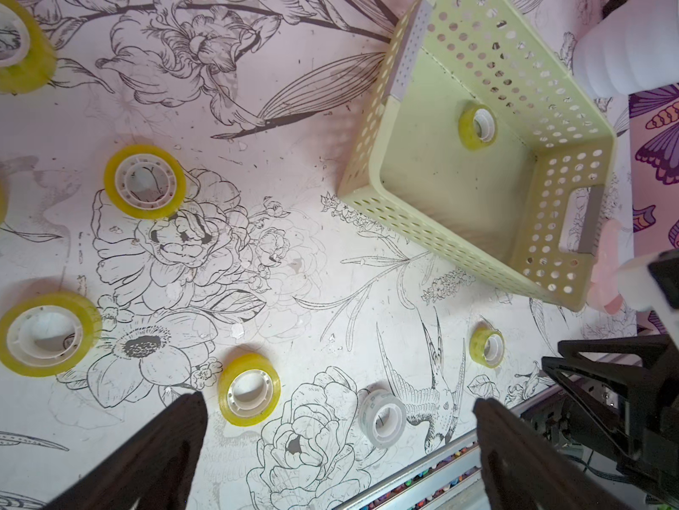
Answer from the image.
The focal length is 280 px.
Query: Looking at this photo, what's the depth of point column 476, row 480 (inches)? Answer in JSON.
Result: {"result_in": 14.1}
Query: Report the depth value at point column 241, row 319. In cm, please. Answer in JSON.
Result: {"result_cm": 24.0}
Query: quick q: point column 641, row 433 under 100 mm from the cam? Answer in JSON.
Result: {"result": false}
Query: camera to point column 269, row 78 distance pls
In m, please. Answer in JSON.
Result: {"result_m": 0.243}
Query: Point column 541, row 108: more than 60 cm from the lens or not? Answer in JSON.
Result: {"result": false}
